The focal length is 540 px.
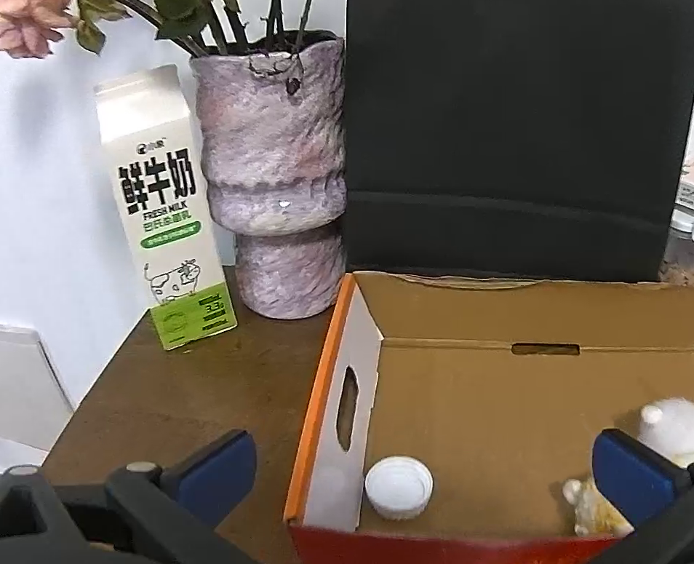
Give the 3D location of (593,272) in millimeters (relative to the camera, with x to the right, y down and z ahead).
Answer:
(194, -8, 396)

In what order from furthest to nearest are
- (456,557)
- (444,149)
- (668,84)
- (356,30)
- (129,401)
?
(129,401) → (444,149) → (356,30) → (668,84) → (456,557)

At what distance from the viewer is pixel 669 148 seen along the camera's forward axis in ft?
1.07

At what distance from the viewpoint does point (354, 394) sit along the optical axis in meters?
0.36

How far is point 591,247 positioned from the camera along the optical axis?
387 millimetres

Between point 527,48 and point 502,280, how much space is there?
176 millimetres

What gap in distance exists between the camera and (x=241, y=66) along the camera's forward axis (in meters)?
0.36

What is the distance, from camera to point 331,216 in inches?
17.19

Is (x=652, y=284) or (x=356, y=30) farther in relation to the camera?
(x=652, y=284)

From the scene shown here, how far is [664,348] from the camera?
41.2 centimetres

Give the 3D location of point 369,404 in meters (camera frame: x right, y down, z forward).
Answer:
(0.015, 0.088, 0.384)

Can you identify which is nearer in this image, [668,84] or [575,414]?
[668,84]

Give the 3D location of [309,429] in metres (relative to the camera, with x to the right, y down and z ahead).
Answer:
(-0.021, 0.079, 0.286)

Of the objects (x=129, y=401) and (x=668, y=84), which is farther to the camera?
(x=129, y=401)

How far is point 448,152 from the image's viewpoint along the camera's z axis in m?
0.38

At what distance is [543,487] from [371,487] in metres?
0.11

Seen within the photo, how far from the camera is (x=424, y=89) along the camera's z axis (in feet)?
1.20

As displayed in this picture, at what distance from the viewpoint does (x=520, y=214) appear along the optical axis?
1.282ft

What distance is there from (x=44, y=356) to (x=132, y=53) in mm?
540

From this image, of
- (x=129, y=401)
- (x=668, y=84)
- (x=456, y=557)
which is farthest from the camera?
(x=129, y=401)

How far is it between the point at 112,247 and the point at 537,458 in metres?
0.55

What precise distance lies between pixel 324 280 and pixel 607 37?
30.8cm

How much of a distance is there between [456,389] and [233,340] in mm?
202
